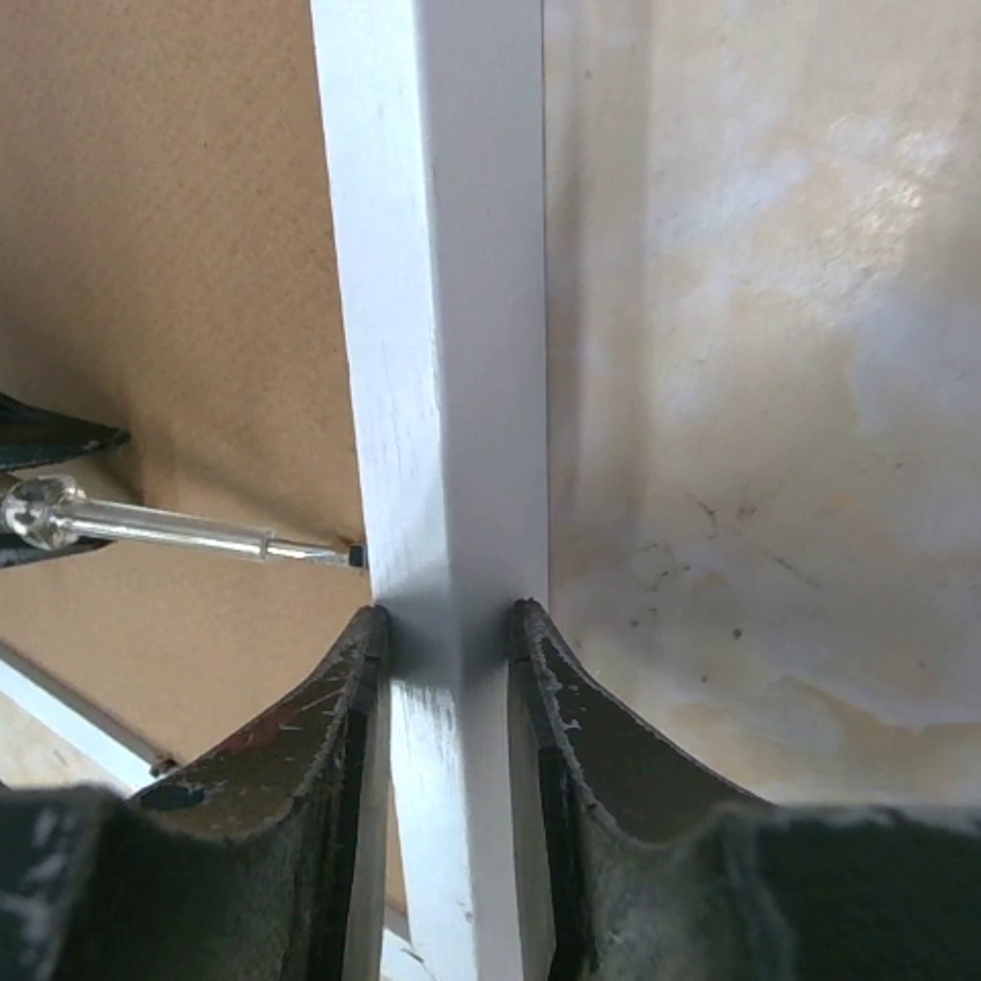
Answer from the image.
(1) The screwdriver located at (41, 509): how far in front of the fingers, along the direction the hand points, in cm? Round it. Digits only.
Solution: 3
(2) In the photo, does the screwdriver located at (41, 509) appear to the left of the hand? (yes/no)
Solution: yes
